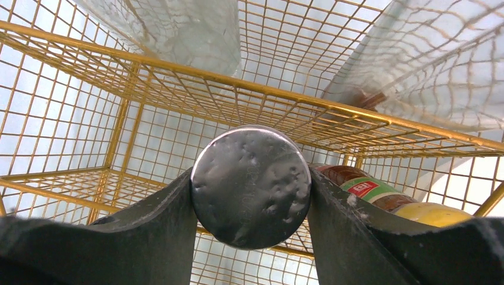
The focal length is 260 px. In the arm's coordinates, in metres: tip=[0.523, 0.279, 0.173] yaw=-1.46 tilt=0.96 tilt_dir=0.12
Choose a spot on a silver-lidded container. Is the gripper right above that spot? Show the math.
Silver-lidded container: at (251, 178)
Spot straight below the gripper: (253, 172)
Gap right in the image ≈ 0.000 m
Gap up in the image ≈ -0.001 m
Image right, in the arm's axes = (cos(yaw), sin(yaw)) = (cos(-1.46), sin(-1.46)) = (0.111, -0.994)
Image up, in the arm's axes = (-sin(yaw), cos(yaw)) = (0.994, 0.111)
Move = gap right × image right + gap up × image up = 0.000 × (0.111, -0.994) + (-0.001) × (0.994, 0.111) = (-0.001, 0.000) m
Goal = tip + move = (0.523, 0.279) + (-0.001, 0.000) = (0.522, 0.279) m
Length of the move = √((-0.001)² + 0.000²) = 0.001 m
Lined up (within 0.02 m)? 0.001 < 0.02, so yes
